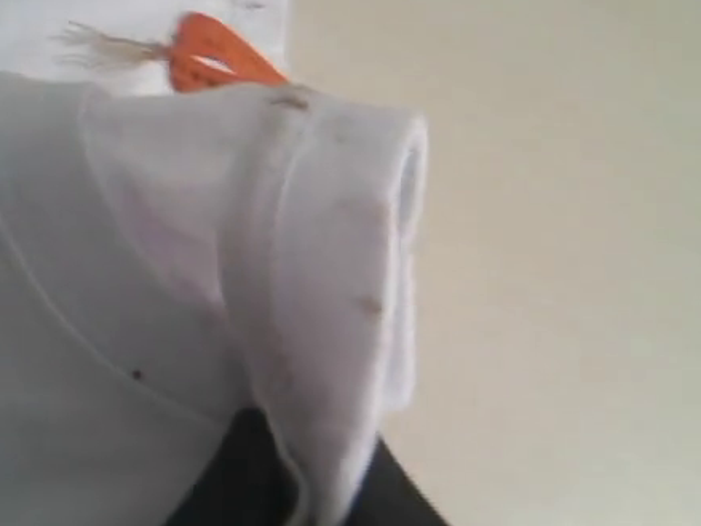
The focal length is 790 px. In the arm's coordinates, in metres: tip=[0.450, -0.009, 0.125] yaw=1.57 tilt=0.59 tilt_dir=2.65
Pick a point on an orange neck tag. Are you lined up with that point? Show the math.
Orange neck tag: pixel (216, 51)
Where the gripper would land: (154, 415)
Gap right in the picture ≈ 0.015 m
Gap up in the picture ≈ 0.128 m
Picture right, in the arm's axes = (cos(yaw), sin(yaw)) = (cos(1.57), sin(1.57)) = (0.001, 1.000)
Picture up, in the arm's axes = (-sin(yaw), cos(yaw)) = (-1.000, 0.001)
Move = gap right × picture right + gap up × picture up = 0.015 × (0.001, 1.000) + 0.128 × (-1.000, 0.001) = (-0.128, 0.015) m
New position = tip + move = (0.450, -0.009) + (-0.128, 0.015) = (0.322, 0.006) m
Length of the move = √((-0.128)² + 0.015²) = 0.129 m
Lined up (within 0.02 m)? 0.129 ≥ 0.02, so no
